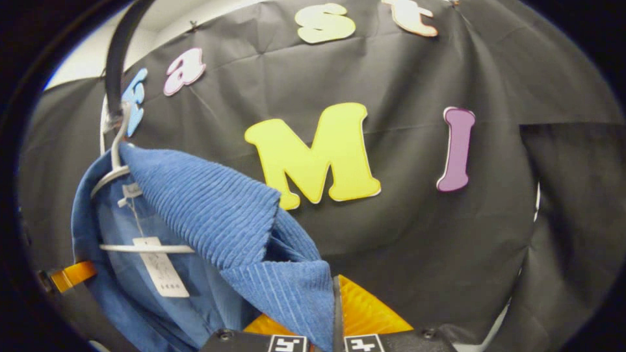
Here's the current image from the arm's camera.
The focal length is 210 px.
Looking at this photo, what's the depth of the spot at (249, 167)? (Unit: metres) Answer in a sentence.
The camera is separated from the spot at (249, 167) by 0.609 m.

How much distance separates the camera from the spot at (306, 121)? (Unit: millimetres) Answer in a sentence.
The z-distance from the camera to the spot at (306, 121) is 574 mm.

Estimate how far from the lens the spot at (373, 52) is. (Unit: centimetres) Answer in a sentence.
The estimated depth of the spot at (373, 52) from the camera is 53.1 cm.

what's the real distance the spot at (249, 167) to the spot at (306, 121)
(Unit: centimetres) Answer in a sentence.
In the real scene, the spot at (249, 167) and the spot at (306, 121) are separated by 22.7 cm, point to point.

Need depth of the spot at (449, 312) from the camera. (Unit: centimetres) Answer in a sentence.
In camera coordinates, the spot at (449, 312) has a depth of 61.2 cm.

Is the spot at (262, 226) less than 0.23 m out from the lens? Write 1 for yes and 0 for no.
1

